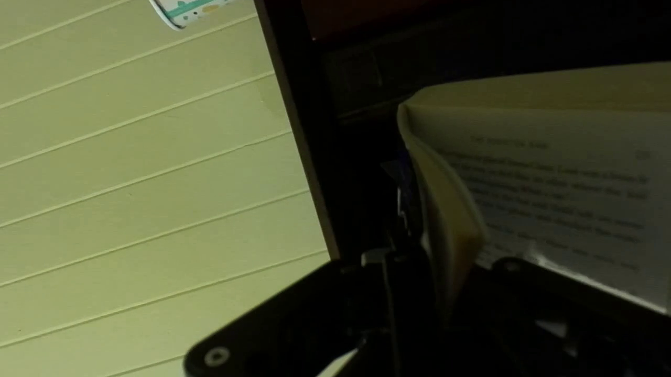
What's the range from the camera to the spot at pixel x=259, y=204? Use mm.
Roughly 505 millimetres.
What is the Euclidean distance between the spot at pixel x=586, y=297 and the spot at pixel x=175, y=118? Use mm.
Roughly 519 millimetres.
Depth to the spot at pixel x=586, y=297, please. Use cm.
Roughly 10 centimetres.
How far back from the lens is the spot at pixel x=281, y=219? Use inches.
Roughly 20 inches.
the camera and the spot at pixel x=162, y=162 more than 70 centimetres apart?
No.
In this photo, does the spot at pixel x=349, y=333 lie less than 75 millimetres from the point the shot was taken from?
No.
